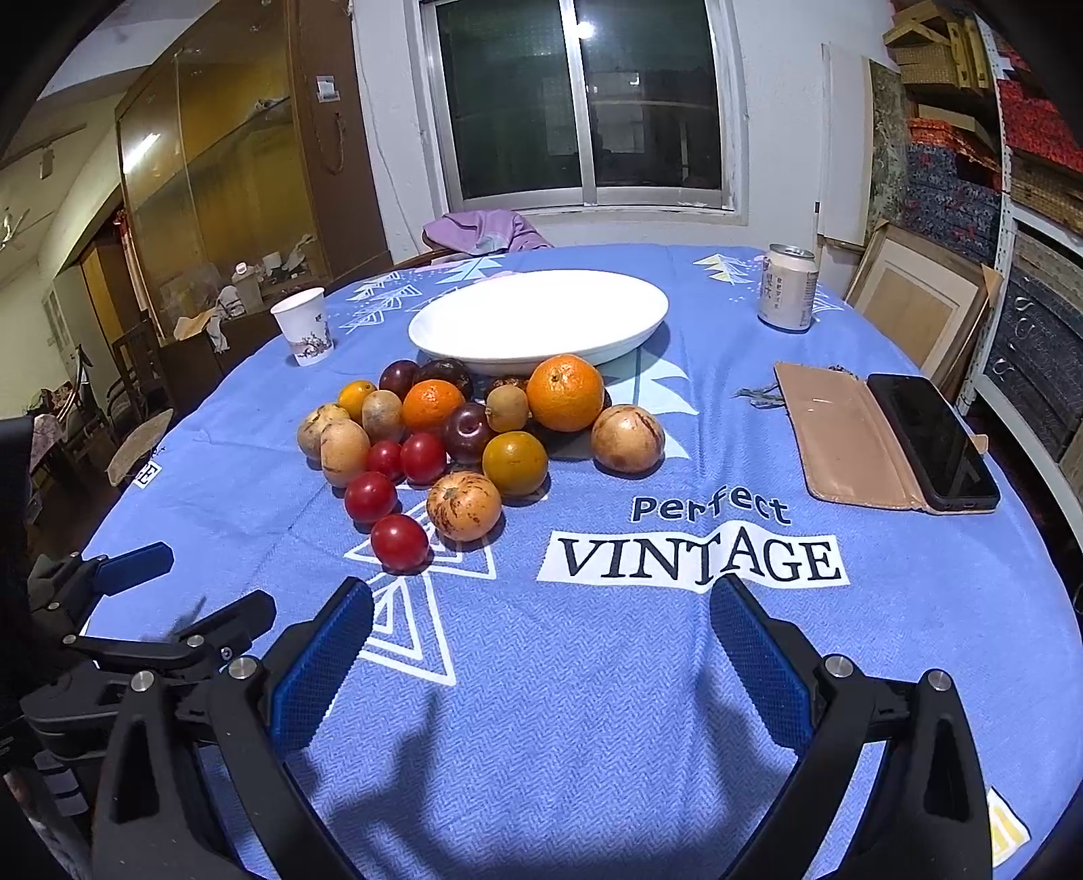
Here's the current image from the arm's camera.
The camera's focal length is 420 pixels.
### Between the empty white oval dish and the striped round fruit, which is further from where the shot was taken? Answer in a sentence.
Of the pair the striped round fruit and the empty white oval dish, the one farther out is the empty white oval dish.

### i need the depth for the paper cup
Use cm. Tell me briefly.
From the lens, the paper cup is about 42.5cm away.

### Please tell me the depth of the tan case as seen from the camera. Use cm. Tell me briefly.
The camera is separated from the tan case by 23.5cm.

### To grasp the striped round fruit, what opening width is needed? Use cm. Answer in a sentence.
Side to side, the width of the striped round fruit is about 3.8cm.

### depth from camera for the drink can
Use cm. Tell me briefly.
The drink can appears at a camera distance of 35.8cm.

